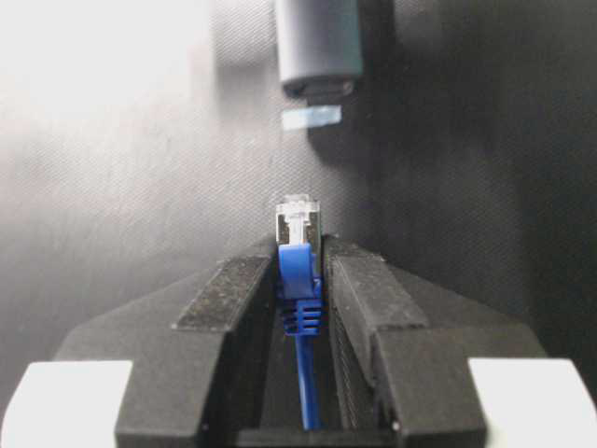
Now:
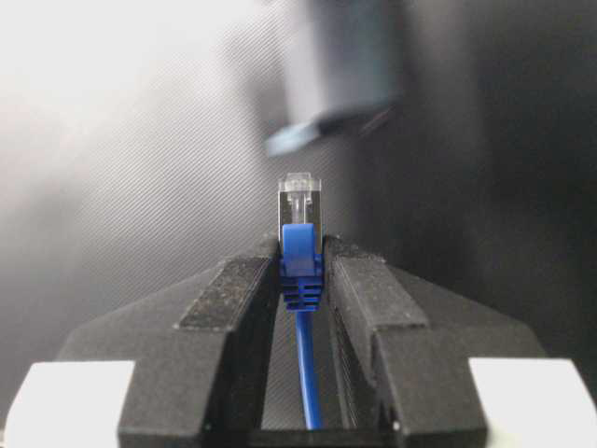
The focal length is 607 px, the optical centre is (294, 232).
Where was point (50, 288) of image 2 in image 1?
[22, 214]
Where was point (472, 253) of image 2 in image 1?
[526, 228]
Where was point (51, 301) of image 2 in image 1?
[22, 230]
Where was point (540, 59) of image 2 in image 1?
out of view
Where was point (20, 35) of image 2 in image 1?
out of view
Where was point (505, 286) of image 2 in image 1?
[560, 269]
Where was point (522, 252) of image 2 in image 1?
[584, 233]
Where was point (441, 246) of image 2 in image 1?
[491, 217]
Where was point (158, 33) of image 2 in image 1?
out of view
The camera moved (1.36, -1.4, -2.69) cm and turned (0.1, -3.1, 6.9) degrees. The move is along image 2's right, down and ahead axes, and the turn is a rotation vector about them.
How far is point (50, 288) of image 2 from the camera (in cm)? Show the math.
Match in image 1: (22, 214)
Lens distortion: small
Without the rotation = (22, 214) rotated by (-0.1, 3.1, -6.9) degrees = (60, 246)
Disparity in y = 246 - 288 = -42 px
Pixels from centre = 246 - 232 = 14 px
Depth = (focal length * move down - pixels from centre * move ahead) / disparity = (607 * (-1.4) - 14 * (-2.69)) / (-42) = (-849.8 - (-37.66)) / (-42) = -812.14 / (-42) = 19.3 cm
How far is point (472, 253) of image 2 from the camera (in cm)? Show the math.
Match in image 1: (526, 228)
Lens distortion: small
Without the rotation = (526, 228) rotated by (-0.1, 3.1, -6.9) degrees = (562, 199)
Disparity in x = 562 - 472 = 90 px
Pixels from centre = 562 - 294 = 268 px
Depth = (focal length * move right - pixels from centre * move ahead) / disparity = (607 * 1.36 - 268 * (-2.69)) / 90 = (825.52 - (-720.92)) / 90 = 1546.44 / 90 = 17.2 cm
